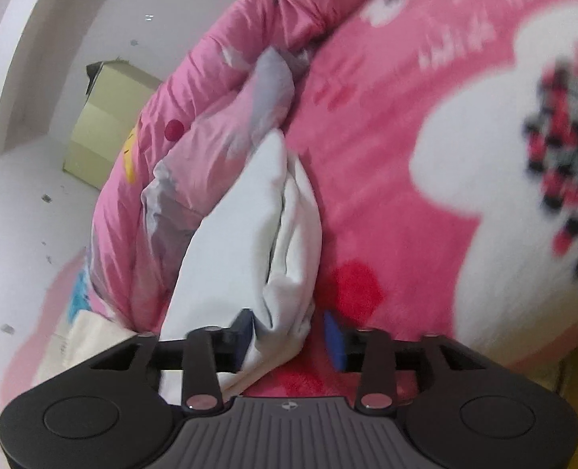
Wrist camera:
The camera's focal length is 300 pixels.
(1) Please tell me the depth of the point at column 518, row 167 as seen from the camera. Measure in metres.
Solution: 0.099 m from the camera.
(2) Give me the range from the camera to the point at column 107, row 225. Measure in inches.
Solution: The point at column 107, row 225 sits about 24.0 in away.
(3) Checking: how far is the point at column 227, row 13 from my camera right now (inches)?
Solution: I'd estimate 22.0 in.
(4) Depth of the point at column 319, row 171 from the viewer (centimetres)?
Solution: About 26.6 cm from the camera.
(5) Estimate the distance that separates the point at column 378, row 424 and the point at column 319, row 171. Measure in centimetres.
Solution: Around 24.0 cm, point to point.
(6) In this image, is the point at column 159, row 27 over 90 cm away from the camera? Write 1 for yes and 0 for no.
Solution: 1
